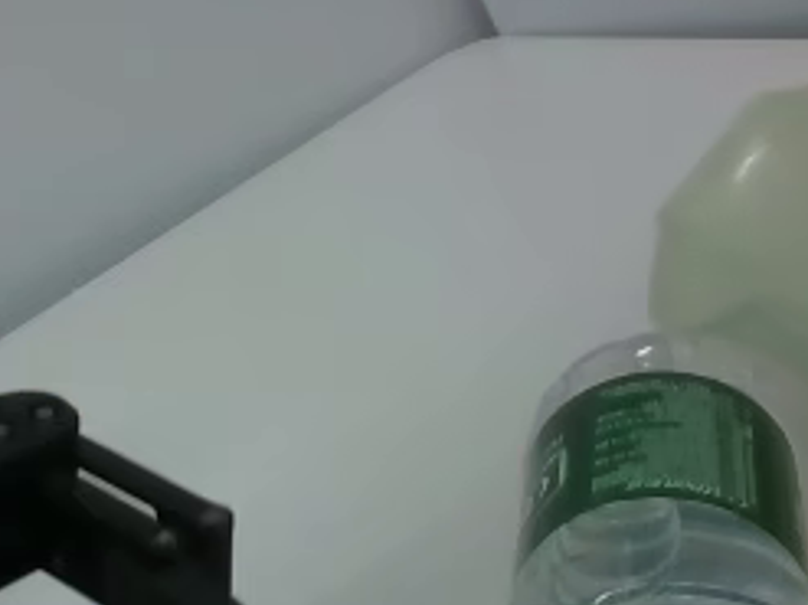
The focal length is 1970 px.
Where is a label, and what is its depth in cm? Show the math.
Position in the image: (642, 436)
Edge pixels: (526, 464), (794, 470)
Size in the image = √((794 − 526)² + (470 − 464)²) = 268 px
True size ≈ 5.5 cm
Distance = focal length × true size ÷ size in the image = 1970 × 5.5 ÷ 268 = 40.4 cm
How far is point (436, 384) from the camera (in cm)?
62.2
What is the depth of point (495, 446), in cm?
56.6
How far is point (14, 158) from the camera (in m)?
0.873
